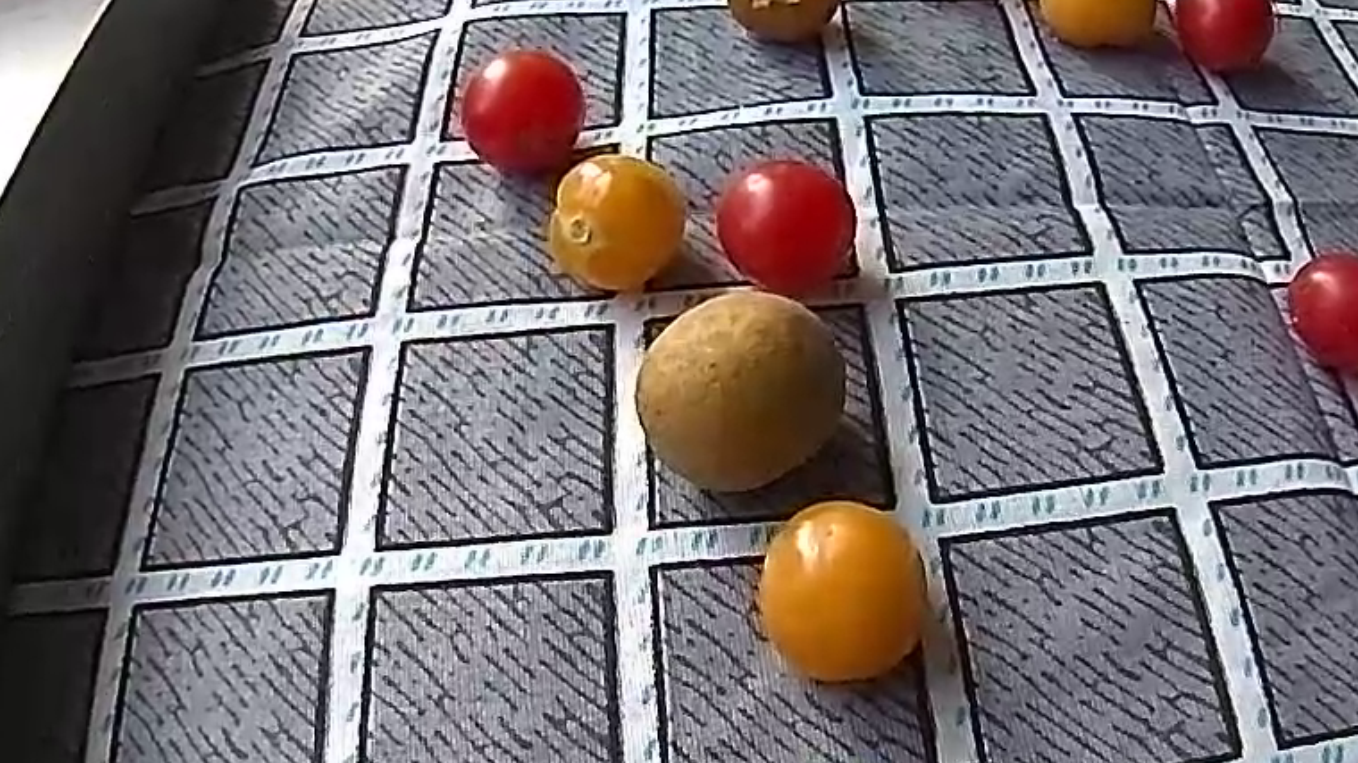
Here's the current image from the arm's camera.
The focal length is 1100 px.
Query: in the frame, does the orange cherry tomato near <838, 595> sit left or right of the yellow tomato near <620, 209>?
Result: Right
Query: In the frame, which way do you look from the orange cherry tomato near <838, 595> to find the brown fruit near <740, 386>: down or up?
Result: Up
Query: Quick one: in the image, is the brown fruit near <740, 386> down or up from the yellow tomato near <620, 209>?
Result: Down
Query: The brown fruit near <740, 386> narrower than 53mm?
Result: Yes
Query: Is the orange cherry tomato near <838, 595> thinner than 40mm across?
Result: Yes
